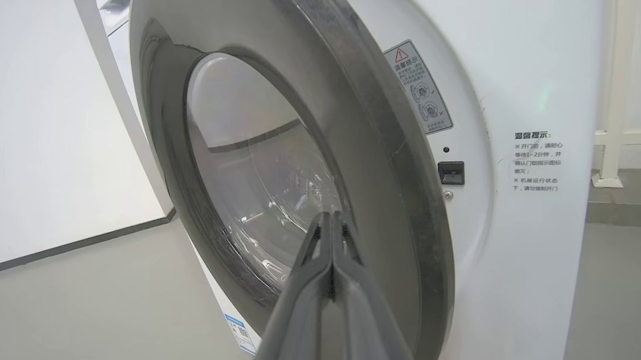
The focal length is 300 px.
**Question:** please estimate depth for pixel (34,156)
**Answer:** It's roughly 116 cm from the lens.

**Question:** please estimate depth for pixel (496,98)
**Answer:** It's roughly 20 cm from the lens.

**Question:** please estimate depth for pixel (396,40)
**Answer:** It's roughly 24 cm from the lens.

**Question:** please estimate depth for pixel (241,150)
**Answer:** It's roughly 41 cm from the lens.

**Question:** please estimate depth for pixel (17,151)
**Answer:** It's roughly 113 cm from the lens.

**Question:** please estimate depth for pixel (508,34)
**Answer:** It's roughly 18 cm from the lens.

